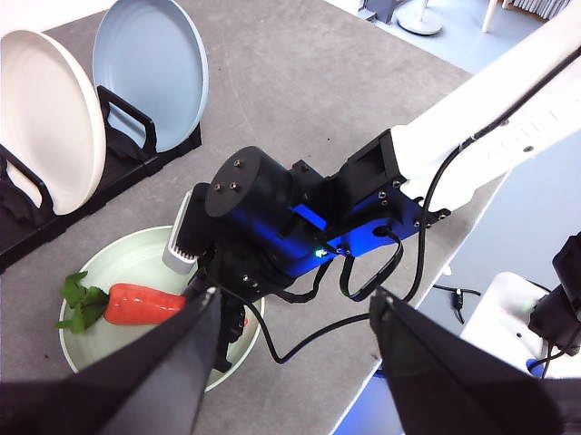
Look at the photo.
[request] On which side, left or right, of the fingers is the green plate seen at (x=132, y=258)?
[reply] Left
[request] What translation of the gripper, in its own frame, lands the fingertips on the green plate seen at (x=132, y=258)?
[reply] Left: 186 millimeters, down: 134 millimeters and forward: 304 millimeters
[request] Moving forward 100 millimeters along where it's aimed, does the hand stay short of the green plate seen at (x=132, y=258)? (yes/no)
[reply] Yes
